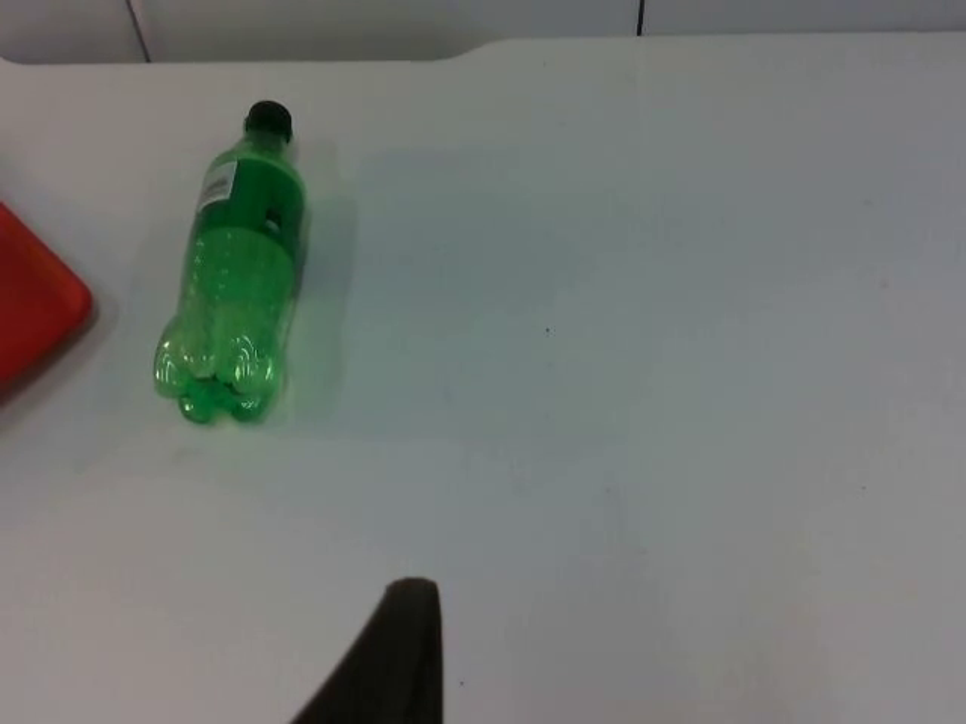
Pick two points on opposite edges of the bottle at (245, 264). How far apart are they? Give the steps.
Physical span ≈ 6.1 cm
Opposite edges: (187, 251), (298, 276)
Span in the image = √((298 - 187)² + (276 - 251)²) = 114 px
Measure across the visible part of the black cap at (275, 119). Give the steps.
Physical span ≈ 2.8 cm
Opposite edges: (248, 113), (292, 124)
Span in the image = √((292 - 248)² + (124 - 113)²) = 45 px
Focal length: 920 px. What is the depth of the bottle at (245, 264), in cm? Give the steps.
Distance from the camera = focal length · physical span / span in the image = 920 · 6.1 / 114 = 49.2 cm
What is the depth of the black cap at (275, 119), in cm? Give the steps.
Distance from the camera = focal length · physical span / span in the image = 920 · 2.8 / 45 = 57.2 cm
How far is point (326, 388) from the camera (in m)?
0.508
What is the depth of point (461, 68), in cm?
69.9
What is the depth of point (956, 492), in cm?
45.3
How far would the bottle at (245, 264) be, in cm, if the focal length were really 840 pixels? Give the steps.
Distance from the camera = focal length · physical span / span in the image = 840 · 6.1 / 114 = 44.9 cm
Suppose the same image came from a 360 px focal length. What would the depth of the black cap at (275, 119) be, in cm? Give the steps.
Distance from the camera = focal length · physical span / span in the image = 360 · 2.8 / 45 = 22.4 cm
